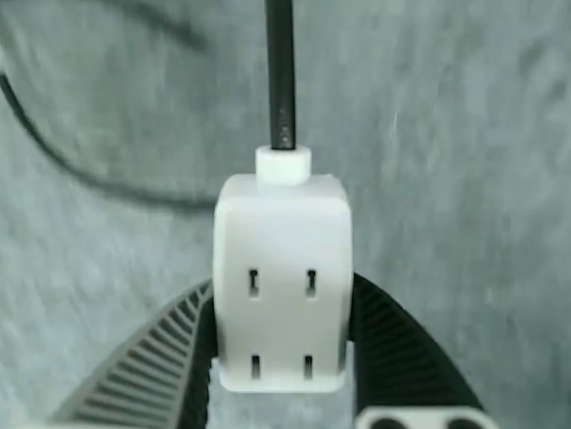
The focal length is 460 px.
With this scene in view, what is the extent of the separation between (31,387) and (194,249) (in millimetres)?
109

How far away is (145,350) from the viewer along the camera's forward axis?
9.6 centimetres

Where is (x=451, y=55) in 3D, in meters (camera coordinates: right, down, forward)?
(0.053, -0.051, 0.150)

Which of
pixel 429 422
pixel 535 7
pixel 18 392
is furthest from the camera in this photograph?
pixel 18 392

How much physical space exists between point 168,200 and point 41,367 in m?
0.103

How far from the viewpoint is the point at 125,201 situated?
174 mm

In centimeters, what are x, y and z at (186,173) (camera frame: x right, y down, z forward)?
(-3.6, -1.5, 16.9)

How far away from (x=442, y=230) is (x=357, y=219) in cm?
3.2

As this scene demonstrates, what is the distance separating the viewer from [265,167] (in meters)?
0.108

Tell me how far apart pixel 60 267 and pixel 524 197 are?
179 millimetres

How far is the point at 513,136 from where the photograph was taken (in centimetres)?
16.0

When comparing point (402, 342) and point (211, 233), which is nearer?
point (402, 342)

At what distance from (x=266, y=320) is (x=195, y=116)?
8.3cm

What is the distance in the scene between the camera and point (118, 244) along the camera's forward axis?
0.181m

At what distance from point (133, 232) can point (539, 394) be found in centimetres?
18.5

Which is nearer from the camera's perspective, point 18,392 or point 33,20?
point 33,20

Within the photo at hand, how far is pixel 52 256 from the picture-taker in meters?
0.184

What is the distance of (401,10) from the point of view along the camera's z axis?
0.145 metres

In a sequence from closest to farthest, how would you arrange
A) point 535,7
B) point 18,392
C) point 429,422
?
point 429,422, point 535,7, point 18,392

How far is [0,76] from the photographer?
15.4 cm

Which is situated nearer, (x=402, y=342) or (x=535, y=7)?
(x=402, y=342)

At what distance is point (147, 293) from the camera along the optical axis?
18.9 centimetres

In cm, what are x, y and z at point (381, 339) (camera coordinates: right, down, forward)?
(2.0, 2.7, 10.0)
